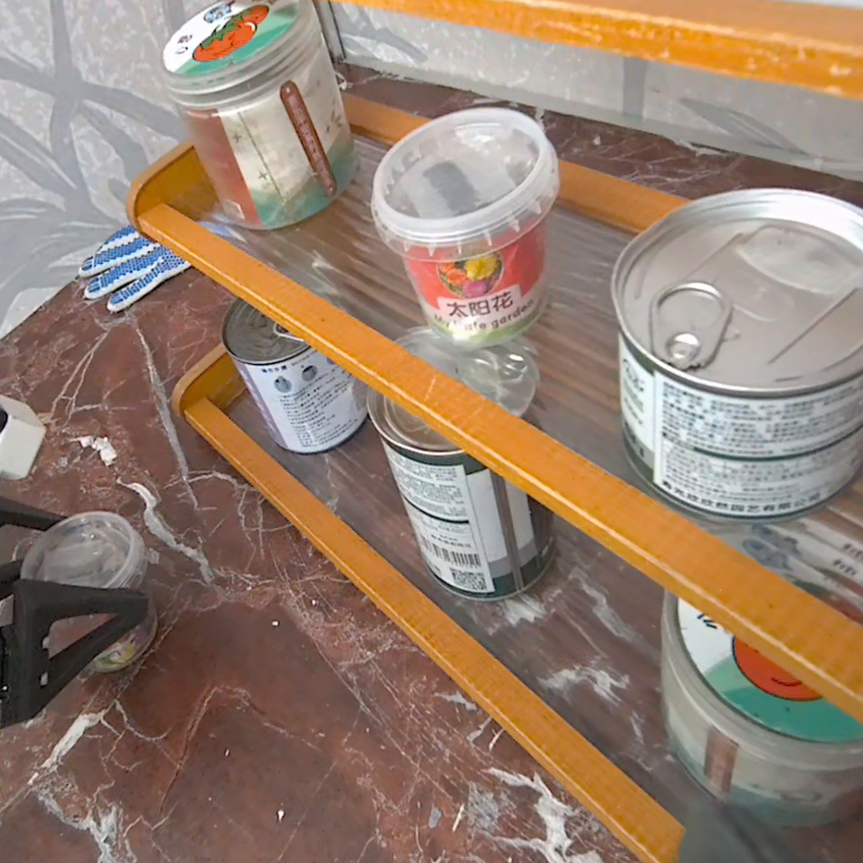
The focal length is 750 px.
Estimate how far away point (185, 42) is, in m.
0.387
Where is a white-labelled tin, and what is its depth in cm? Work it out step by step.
Location: (312, 402)
Edges: (224, 347), (351, 435)
Size in pixels = √((351 − 224)² + (435 − 347)²) = 155 px
Real size ≈ 9.8 cm
Distance from the camera = focal length × real size ÷ size in pixels = 750 × 9.8 ÷ 155 = 47.4 cm
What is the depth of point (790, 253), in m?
0.218
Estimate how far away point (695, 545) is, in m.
0.232
